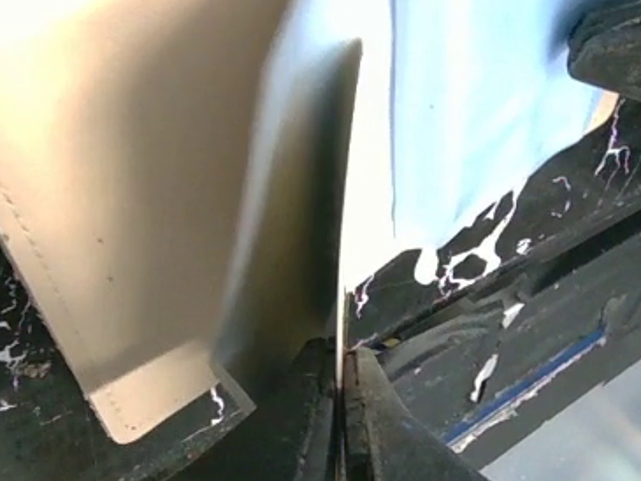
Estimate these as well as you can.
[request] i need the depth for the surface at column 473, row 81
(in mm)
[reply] About 161 millimeters
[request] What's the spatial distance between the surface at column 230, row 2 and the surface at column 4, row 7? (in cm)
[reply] About 3.4 centimeters
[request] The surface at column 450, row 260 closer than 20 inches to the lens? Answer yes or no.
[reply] Yes
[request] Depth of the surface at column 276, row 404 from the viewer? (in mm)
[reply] About 109 millimeters
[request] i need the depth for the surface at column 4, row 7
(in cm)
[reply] About 9.7 centimeters
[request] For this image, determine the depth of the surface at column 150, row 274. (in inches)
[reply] About 5.5 inches
